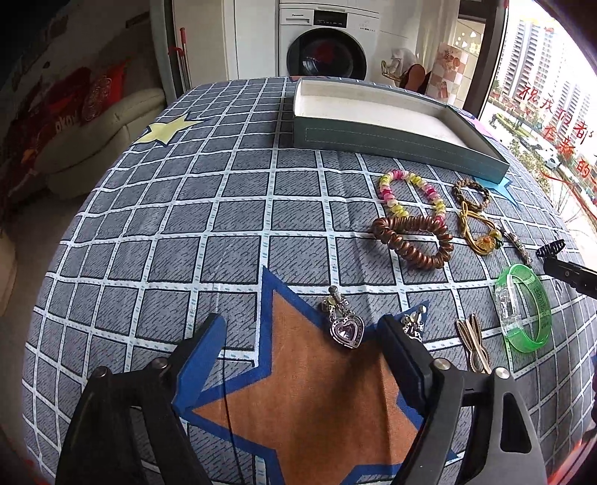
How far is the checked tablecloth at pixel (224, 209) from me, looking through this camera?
The checked tablecloth at pixel (224, 209) sits 171 mm from the camera.
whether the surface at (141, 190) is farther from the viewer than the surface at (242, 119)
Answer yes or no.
No.
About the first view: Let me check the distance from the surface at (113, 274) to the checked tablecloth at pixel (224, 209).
As the crow flies, the surface at (113, 274) to the checked tablecloth at pixel (224, 209) is 105 mm.
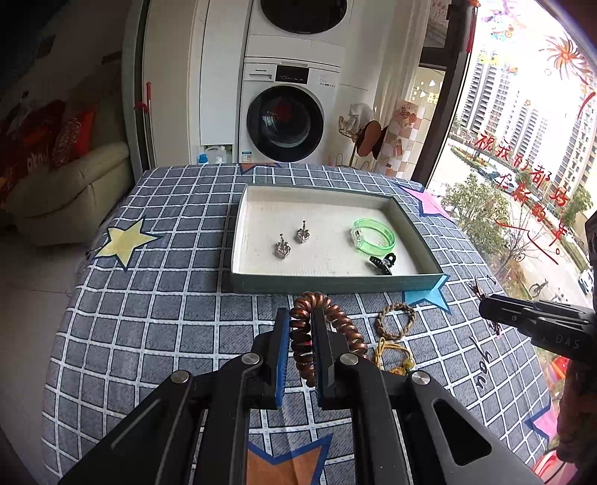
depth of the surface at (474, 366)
From the lens, the surface at (474, 366) is about 222 mm away.
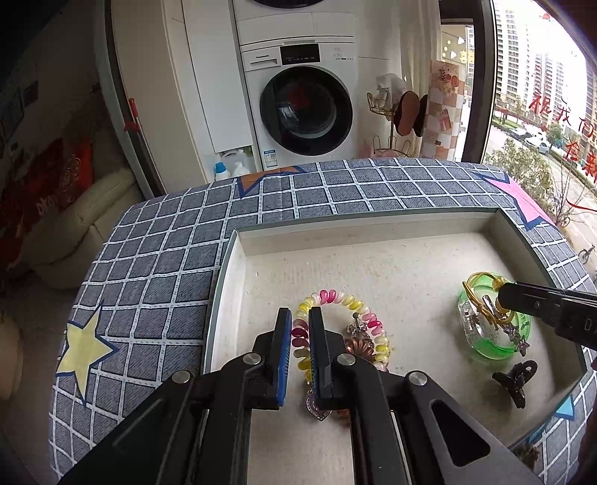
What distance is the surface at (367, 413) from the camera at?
The scene depth at the surface at (367, 413) is 49 mm.
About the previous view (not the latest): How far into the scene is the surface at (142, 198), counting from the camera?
Seen from the camera, the surface at (142, 198) lies at a depth of 385 mm.
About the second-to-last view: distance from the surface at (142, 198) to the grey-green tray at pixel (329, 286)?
In the real scene, the surface at (142, 198) and the grey-green tray at pixel (329, 286) are separated by 409 mm, point to point.
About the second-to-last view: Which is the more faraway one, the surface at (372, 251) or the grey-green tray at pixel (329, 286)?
For the surface at (372, 251) versus the grey-green tray at pixel (329, 286), the deeper object is the surface at (372, 251).
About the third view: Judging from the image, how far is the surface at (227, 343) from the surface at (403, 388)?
In the real scene, the surface at (227, 343) and the surface at (403, 388) are separated by 124 mm, point to point.
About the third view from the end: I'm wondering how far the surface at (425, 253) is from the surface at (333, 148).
The vector from the surface at (333, 148) to the surface at (425, 253) has a length of 142 mm.
